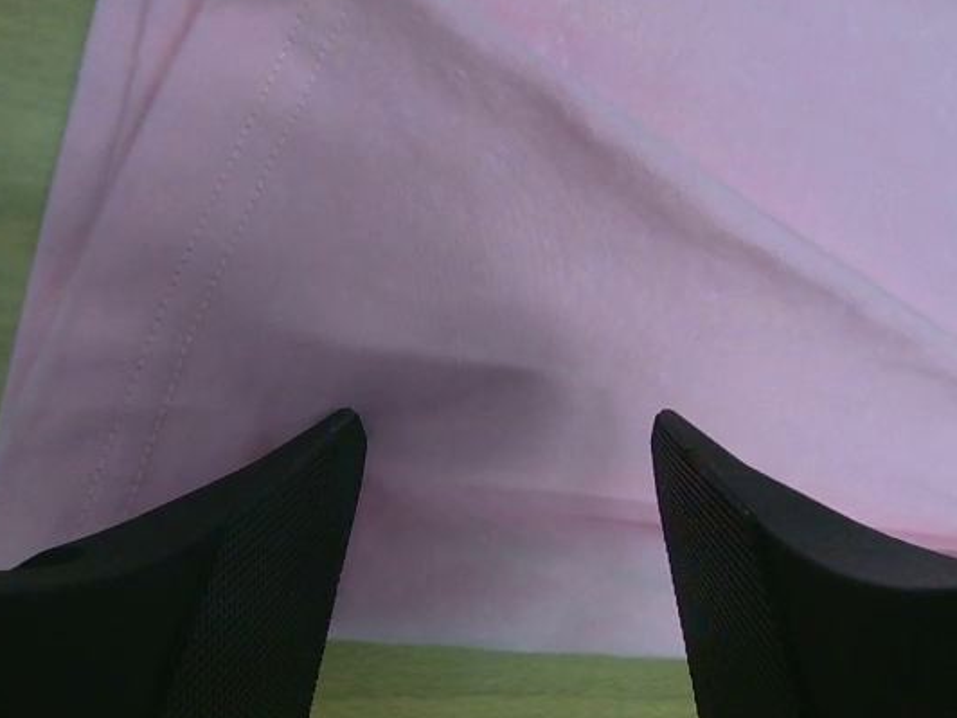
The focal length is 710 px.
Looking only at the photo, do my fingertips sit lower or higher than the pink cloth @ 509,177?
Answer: In the photo, the fingertips appear lower than the pink cloth @ 509,177.
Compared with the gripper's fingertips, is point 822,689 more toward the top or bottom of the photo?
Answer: Point 822,689 is closer to the bottom edge than the gripper's fingertips.
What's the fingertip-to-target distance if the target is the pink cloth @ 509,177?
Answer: Looks like 2.2 inches.
